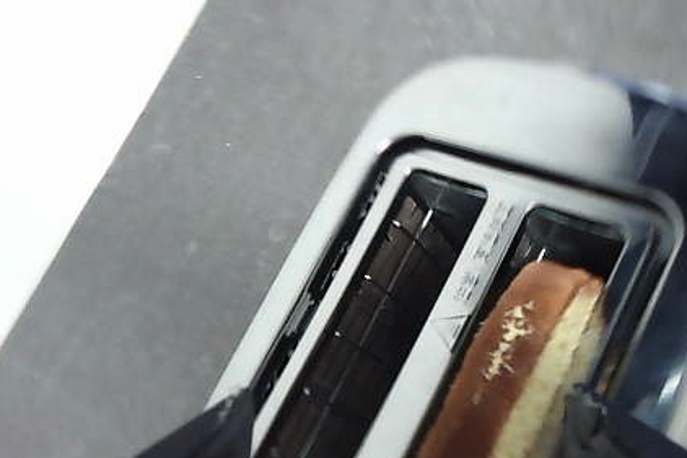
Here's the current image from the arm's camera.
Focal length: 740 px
Could you check whether the gripper is right or left of the toaster @ (x=494, y=163) in this image? Left.
The bread @ (x=494, y=431) won't move. To reach it, does the toaster @ (x=494, y=163) go up or down in the image? Down.
Suppose the gripper slides to the right. Is it moving toward the bread @ (x=494, y=431)? Yep.
